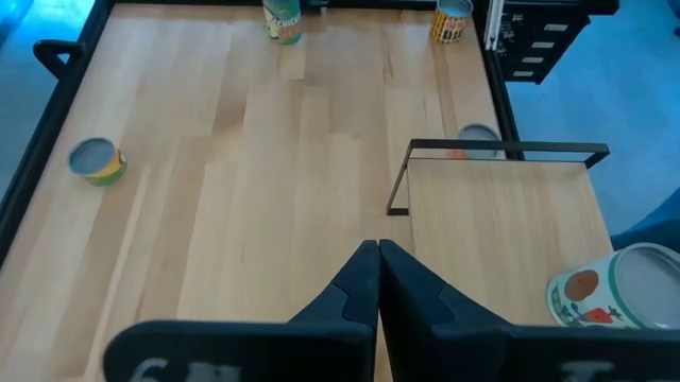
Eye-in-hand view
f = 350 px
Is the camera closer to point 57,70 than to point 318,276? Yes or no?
No

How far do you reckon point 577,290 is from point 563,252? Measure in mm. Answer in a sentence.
The direct distance between point 577,290 and point 563,252 works out to 65mm.

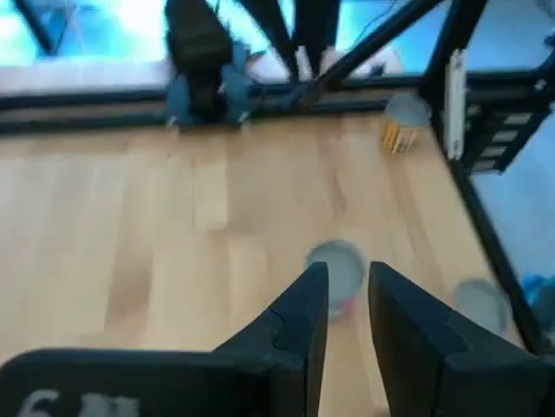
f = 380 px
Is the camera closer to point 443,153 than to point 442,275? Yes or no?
No

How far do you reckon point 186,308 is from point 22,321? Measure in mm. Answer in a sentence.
The direct distance between point 186,308 and point 22,321 works out to 180mm.

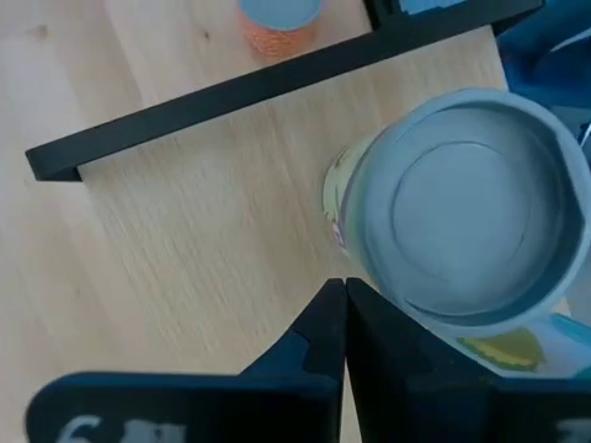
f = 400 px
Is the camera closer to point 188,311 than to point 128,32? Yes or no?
Yes

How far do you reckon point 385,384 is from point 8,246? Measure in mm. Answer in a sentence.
The direct distance between point 385,384 and point 8,246 works out to 347mm.

